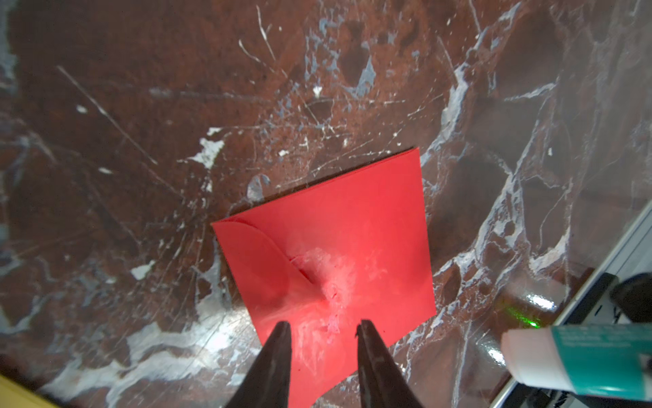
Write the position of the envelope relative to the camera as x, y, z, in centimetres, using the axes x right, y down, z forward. (0.1, 2.3, 11.5)
